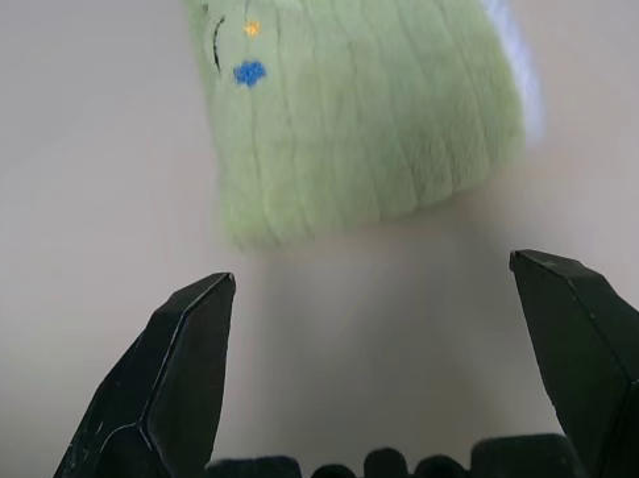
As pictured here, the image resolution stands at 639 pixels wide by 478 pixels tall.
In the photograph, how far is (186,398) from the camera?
3.67 inches

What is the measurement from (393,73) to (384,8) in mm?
34

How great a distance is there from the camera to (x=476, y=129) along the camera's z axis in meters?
0.196

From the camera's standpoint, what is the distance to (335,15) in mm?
218

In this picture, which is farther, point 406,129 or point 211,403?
point 406,129

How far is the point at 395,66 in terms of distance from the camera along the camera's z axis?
20.5 cm

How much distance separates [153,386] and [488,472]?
5.2 cm

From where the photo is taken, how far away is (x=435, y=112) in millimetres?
197

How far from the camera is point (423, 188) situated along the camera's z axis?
189 millimetres

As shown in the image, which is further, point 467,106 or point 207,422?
point 467,106

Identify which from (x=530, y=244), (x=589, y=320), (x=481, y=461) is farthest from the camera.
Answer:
(x=530, y=244)

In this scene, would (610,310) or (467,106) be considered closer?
(610,310)

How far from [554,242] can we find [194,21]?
0.580ft

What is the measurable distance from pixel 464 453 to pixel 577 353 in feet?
0.238

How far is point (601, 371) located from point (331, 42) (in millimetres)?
168

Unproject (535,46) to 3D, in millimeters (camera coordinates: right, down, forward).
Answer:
(91, -82, 221)

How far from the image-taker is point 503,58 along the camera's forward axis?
20.7 centimetres

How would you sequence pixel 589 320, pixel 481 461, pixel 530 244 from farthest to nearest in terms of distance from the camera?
pixel 530 244, pixel 589 320, pixel 481 461

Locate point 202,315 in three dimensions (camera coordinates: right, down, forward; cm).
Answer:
(-2.4, 1.6, 10.5)

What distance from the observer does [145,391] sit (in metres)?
0.082

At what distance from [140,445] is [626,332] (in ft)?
0.262

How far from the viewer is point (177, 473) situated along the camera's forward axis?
85mm

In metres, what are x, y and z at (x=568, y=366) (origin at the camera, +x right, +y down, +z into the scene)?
(0.047, 0.024, 0.098)
